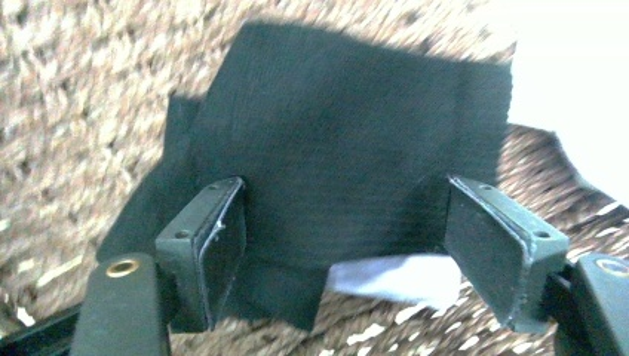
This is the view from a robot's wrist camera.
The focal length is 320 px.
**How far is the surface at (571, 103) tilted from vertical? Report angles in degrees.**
69 degrees

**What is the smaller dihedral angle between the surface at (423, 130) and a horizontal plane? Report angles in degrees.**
7 degrees

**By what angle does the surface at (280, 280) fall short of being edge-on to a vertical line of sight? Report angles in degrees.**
71 degrees

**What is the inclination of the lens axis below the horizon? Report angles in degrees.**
76 degrees

